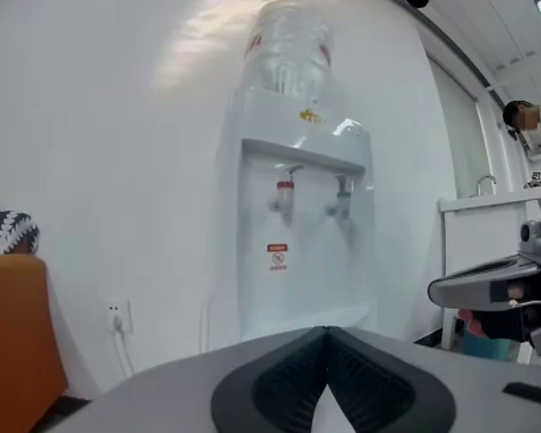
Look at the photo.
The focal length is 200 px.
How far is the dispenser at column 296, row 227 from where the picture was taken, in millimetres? It's roughly 344 millimetres from the lens.
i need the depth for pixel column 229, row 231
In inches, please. 11.0 inches.
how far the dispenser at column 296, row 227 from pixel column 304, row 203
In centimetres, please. They're about 4.6 centimetres apart.
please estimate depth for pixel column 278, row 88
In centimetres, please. Its depth is about 40.1 centimetres.
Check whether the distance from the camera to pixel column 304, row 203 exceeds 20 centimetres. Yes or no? yes
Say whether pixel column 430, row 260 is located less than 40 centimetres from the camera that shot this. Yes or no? no
